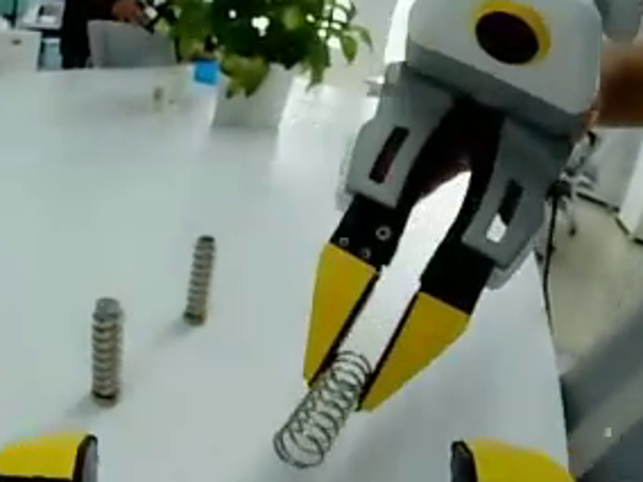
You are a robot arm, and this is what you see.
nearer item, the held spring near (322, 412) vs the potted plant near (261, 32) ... the held spring
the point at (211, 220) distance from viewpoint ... 449 millimeters
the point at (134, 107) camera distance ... 841 millimeters
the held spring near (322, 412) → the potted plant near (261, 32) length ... 764 millimeters
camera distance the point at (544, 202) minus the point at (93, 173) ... -319 millimeters
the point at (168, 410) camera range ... 223 millimeters
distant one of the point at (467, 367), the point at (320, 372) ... the point at (467, 367)
